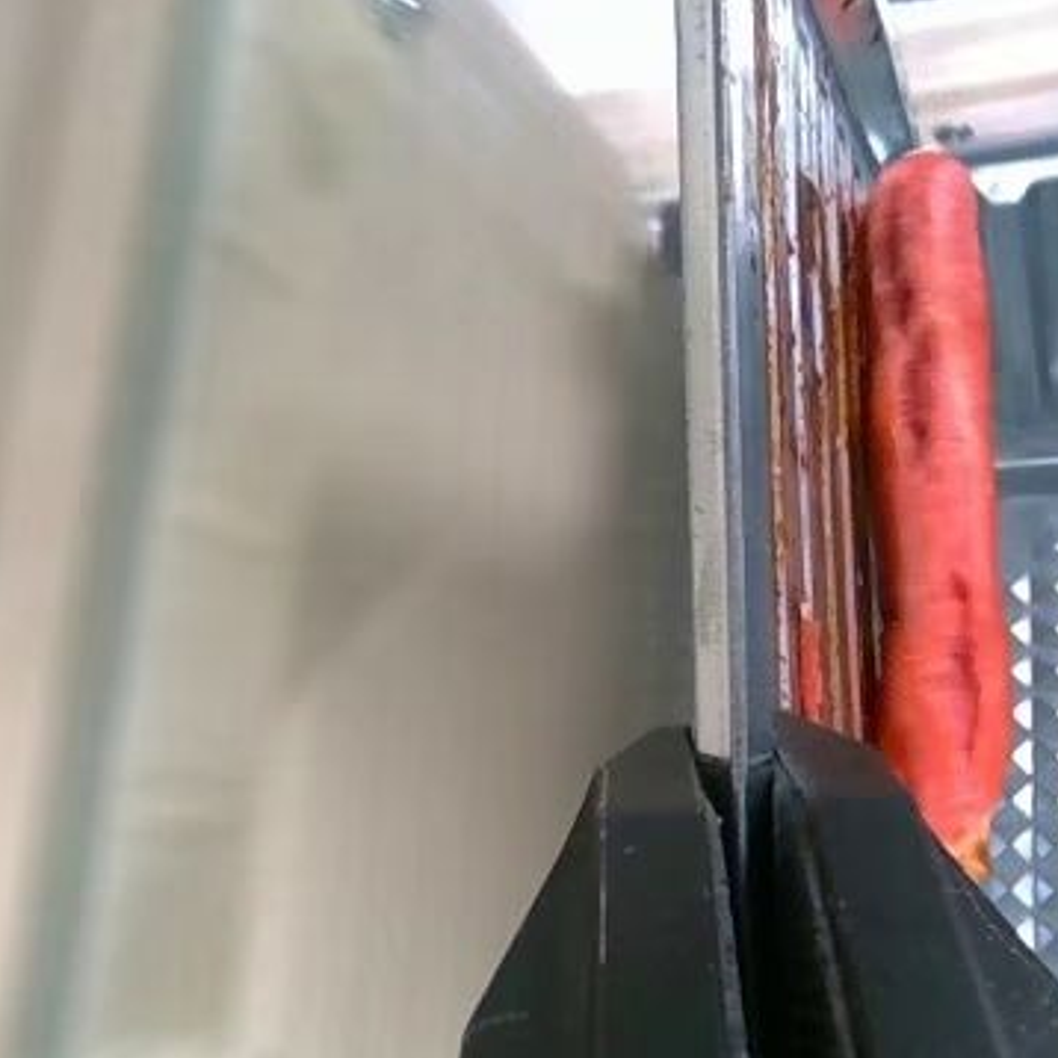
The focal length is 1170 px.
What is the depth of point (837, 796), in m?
0.08
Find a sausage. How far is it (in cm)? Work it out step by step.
Location: (947, 687)
Edges: (874, 519), (998, 515)
Span in the image = √((998 − 874)² + (519 − 515)²) = 124 px
Actual span ≈ 1.5 cm
Distance from the camera = focal length × actual span ÷ span in the image = 1170 × 1.5 ÷ 124 = 14.2 cm
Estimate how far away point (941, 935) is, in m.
0.07
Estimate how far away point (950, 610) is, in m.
0.13
